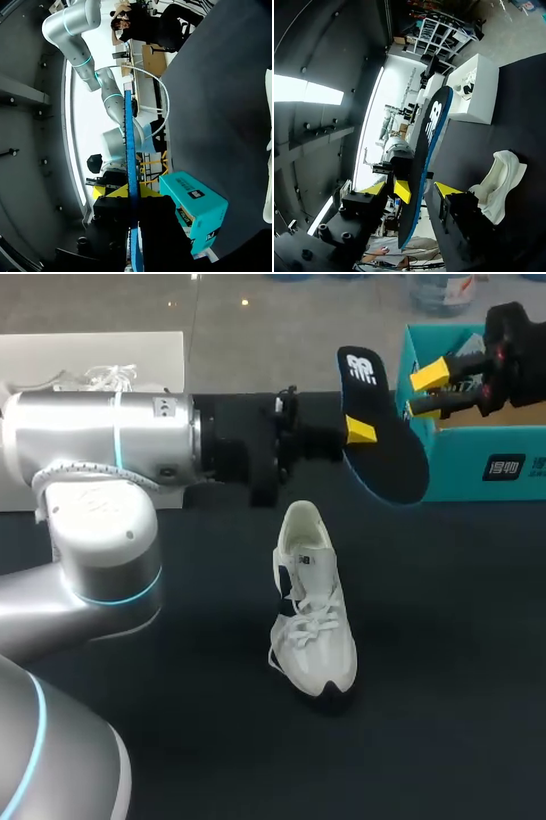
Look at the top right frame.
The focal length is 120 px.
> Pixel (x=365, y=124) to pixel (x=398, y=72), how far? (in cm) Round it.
Around 256 centimeters.
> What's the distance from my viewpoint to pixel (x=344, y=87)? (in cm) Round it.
Roughly 343 centimeters.
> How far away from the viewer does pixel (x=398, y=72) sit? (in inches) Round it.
174 inches, roughly.
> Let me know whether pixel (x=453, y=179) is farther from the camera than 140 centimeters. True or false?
False
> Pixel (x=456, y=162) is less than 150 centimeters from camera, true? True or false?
True
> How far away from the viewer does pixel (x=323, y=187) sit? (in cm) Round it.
About 337 centimeters.
